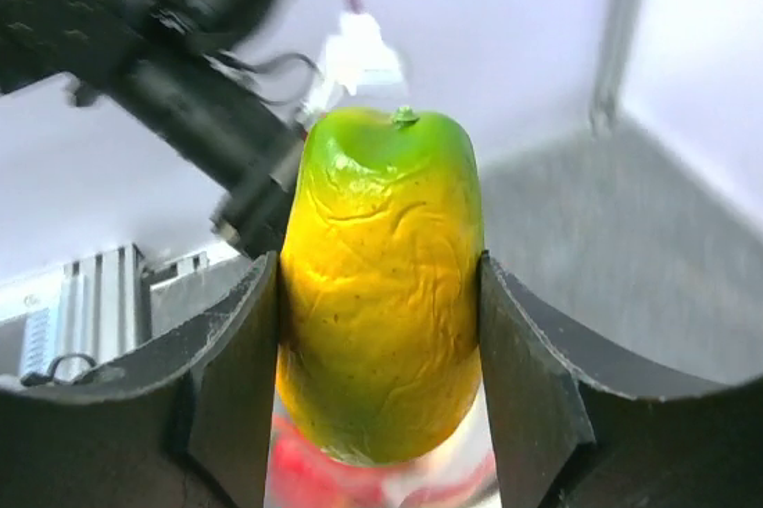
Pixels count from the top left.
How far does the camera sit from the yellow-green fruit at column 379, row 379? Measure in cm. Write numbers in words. Twelve centimetres.
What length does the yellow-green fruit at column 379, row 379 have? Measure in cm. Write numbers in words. Nine centimetres.
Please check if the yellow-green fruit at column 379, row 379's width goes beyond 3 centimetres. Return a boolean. True
